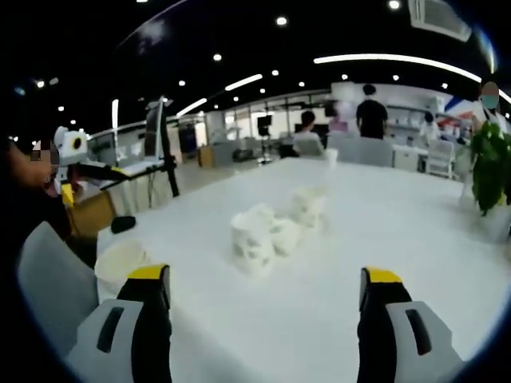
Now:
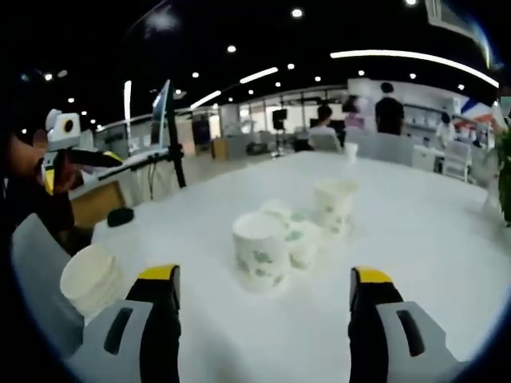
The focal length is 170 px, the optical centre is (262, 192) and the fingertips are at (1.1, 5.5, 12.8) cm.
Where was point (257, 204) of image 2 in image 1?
[246, 208]
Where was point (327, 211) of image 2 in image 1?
[303, 211]
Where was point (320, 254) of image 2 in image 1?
[298, 244]
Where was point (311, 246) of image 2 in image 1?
[291, 239]
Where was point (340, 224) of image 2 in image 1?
[314, 221]
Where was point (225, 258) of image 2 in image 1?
[224, 252]
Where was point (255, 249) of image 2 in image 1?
[248, 239]
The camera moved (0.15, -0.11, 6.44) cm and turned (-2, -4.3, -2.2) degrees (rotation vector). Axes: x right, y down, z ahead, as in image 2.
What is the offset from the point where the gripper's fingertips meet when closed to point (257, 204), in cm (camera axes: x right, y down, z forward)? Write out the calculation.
In image 1: (246, 208)
Lens distortion: small
With the camera's turn undone = (246, 208) rotated by (2, 4.3, 2.2) degrees = (258, 202)
Shift in y = 202 − 204 = -2 px, too small to triangulate
Depth ≈ 38.1 cm
Right of the camera = (x − centre x) × depth / focal length = (257 − 262) × 38.1 / 170 = -1.1 cm
Down from the camera = (y − centre y) × depth / focal length = (204 − 192) × 38.1 / 170 = 2.7 cm
Offset = (right, down, depth) − fingertips = (-1.1, 2.7, 38.1) − (1.1, 5.5, 12.8) = (-2.2, -2.8, 25.3) cm
Between the fingers? no
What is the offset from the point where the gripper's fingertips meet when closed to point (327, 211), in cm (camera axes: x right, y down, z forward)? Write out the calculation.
In image 1: (303, 211)
Lens distortion: too large to triangulate
Depth ≈ 23.6 cm
Right of the camera ≈ 9.6 cm
Down from the camera ≈ 2.8 cm
Offset = (right, down, depth) − fingertips = (9.6, 2.8, 23.6) − (1.1, 5.5, 12.8) = (8.5, -2.7, 10.8) cm
Between the fingers? no
